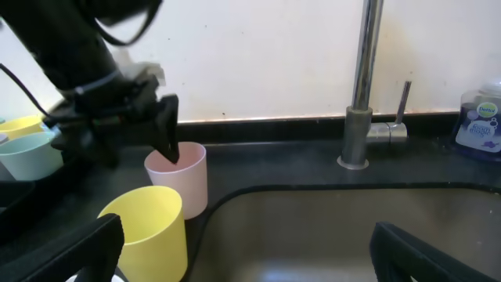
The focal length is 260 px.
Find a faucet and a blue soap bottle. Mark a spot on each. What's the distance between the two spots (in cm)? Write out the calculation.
Faucet: pixel (364, 78), depth ≈ 34.1 cm
Blue soap bottle: pixel (481, 117), depth ≈ 37.8 cm
Offset across the image ≈ 19.7 cm
Depth offset = 37.8 - 34.1 = 3.7 cm
Distance = √(offset across the image² + depth offset²) = √(19.7² + 3.7²) = 20.0 cm
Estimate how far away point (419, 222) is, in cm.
32.8
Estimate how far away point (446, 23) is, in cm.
39.7
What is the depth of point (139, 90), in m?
0.248
